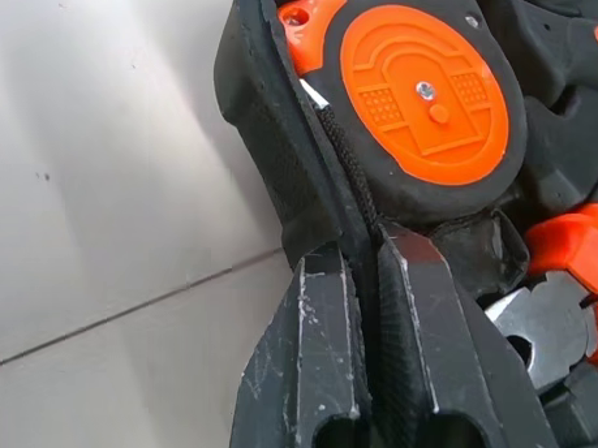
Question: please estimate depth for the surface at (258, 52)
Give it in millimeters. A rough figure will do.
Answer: 101 mm

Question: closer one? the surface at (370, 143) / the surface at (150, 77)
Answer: The surface at (370, 143)

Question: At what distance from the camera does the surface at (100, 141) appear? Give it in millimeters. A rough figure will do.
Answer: 113 mm

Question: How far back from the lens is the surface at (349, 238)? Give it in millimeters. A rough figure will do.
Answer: 91 mm

